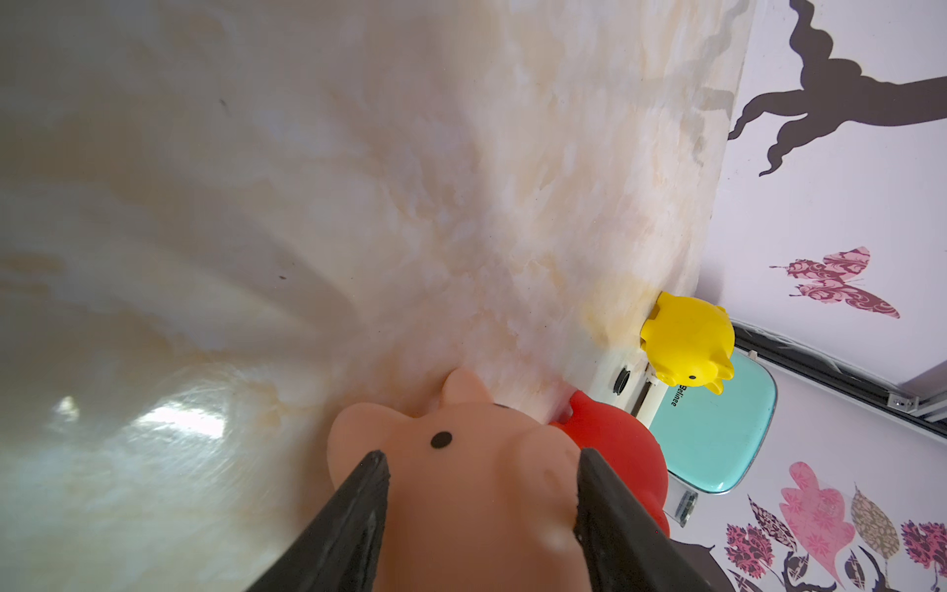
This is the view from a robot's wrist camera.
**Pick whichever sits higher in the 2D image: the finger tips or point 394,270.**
In the 2D image, point 394,270 appears higher than the finger tips.

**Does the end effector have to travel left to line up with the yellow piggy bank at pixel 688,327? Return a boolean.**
False

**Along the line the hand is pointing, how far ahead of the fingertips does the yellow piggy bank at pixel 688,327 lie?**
That'd be 0.298 metres.

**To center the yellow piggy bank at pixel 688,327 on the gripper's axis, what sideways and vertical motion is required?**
Move 0.277 metres to the right and 0.154 metres down.

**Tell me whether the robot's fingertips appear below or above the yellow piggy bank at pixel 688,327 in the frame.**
The robot's fingertips appear below the yellow piggy bank at pixel 688,327 in the frame.

